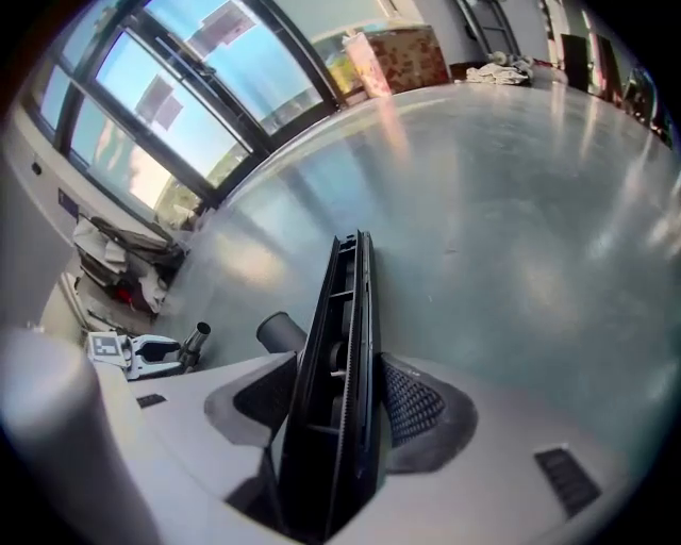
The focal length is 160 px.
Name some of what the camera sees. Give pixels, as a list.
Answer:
- windows (203, 91)
- printed carton (394, 59)

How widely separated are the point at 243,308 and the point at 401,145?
1.496 ft

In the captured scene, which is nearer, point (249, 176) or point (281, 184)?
point (281, 184)

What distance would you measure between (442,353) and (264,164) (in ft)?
5.600

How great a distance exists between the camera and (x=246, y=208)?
0.621 metres

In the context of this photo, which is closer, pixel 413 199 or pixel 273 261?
pixel 413 199

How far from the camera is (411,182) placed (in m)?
0.207

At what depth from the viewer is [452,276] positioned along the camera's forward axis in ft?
0.415

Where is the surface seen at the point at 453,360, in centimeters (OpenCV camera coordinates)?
(8.4, 6.3, 9.7)

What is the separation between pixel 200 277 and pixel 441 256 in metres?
0.775

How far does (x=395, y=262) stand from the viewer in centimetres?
16.2

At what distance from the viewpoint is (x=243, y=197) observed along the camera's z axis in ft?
2.746

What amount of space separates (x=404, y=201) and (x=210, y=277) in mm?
589

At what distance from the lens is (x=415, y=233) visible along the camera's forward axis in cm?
16.6

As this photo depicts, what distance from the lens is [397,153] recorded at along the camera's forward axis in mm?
265

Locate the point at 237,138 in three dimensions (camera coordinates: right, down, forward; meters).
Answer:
(-0.928, -1.238, 1.046)

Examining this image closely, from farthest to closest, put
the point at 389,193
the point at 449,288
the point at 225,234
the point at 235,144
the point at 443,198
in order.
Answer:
the point at 235,144 > the point at 225,234 > the point at 389,193 > the point at 443,198 > the point at 449,288

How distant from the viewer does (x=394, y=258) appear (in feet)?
0.541
